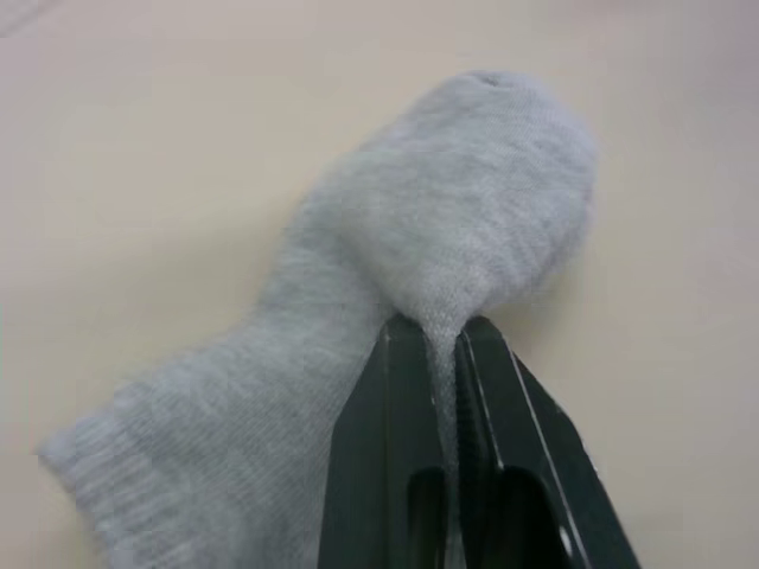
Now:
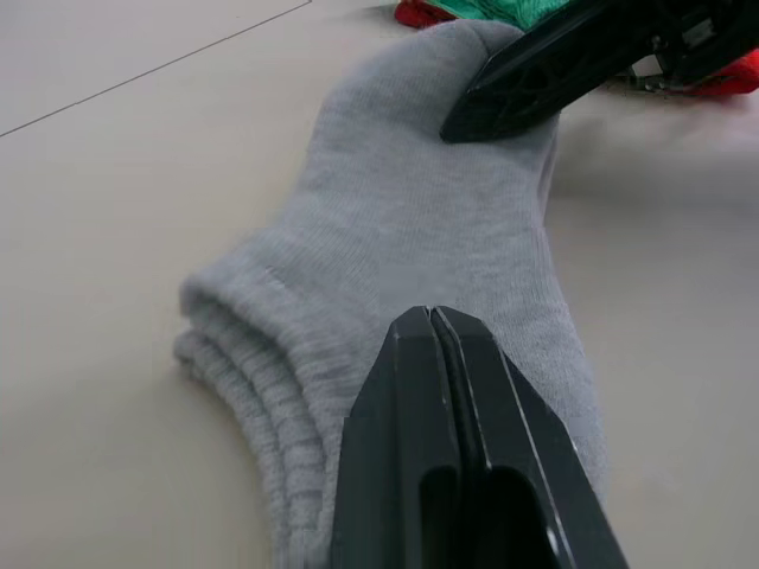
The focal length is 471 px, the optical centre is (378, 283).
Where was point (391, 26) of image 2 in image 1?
out of view
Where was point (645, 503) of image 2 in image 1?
[643, 64]
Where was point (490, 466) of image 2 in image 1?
on the gripper
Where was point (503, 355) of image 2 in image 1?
on the gripper
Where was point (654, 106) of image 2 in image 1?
out of view
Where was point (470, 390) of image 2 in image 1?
on the gripper
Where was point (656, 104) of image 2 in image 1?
out of view
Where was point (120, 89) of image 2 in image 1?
out of view
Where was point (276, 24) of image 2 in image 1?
out of view
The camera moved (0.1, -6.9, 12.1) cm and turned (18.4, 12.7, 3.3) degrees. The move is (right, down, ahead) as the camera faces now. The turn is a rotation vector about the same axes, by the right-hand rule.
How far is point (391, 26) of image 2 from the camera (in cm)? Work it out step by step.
In image 1: out of view, so can't triangulate
Depth ≈ 33.3 cm
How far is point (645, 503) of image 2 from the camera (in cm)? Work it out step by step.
In image 1: (643, 64)
Lens distortion: small
Corrected for the turn = (643, 64) rotated by (-18.4, -12.7, -3.3) degrees = (496, 230)
Parallax in y = 230 − 503 = -273 px
Pixels from centre = 230 − 283 = -53 px
Depth = (focal length × move down − pixels from centre × move ahead) / parallax = (471 × (-6.9) − (-53) × 12.1) / (-273) = (-3249.9 − (-641.3)) / (-273) = -2608.6 / (-273) = 9.6 cm
